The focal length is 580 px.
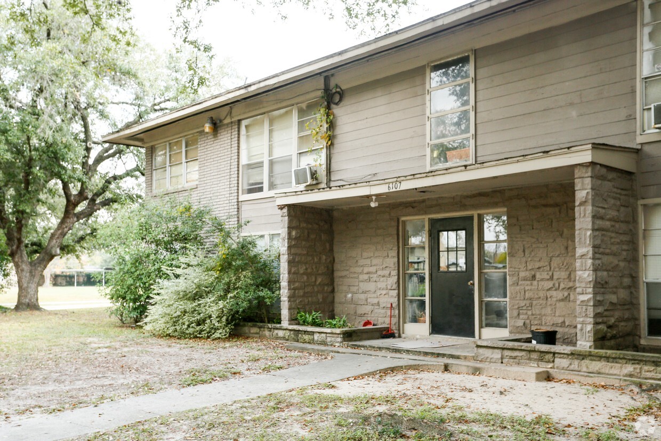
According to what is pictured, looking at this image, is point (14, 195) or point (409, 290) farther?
point (14, 195)

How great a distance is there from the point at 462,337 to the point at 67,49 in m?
15.6

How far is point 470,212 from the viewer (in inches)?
390

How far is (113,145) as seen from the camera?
21.0m

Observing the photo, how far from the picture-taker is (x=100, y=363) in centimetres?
871

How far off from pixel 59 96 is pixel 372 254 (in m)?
12.3

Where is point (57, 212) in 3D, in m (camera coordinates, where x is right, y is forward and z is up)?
(-10.83, 23.05, 0.32)

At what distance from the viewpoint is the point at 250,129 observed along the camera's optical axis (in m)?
13.9

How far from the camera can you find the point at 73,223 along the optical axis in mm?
20953

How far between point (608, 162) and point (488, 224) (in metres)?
2.71

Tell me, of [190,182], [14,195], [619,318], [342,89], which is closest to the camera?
[619,318]

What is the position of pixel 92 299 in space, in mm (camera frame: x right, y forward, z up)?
(-12428, 30359, -4147)

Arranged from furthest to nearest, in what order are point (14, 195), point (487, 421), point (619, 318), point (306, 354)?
point (14, 195)
point (306, 354)
point (619, 318)
point (487, 421)

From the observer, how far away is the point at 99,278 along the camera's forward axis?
20.1 m

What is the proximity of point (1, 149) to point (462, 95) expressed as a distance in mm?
13459

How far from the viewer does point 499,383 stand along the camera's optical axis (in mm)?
7062

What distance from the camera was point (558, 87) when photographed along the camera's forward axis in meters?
8.59

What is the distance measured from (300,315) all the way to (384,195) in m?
3.02

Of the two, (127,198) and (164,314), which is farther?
(127,198)

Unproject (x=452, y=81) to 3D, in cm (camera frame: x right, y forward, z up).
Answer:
(209, 991, 237)

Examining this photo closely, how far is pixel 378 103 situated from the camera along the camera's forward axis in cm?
1108

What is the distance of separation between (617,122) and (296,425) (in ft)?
19.5
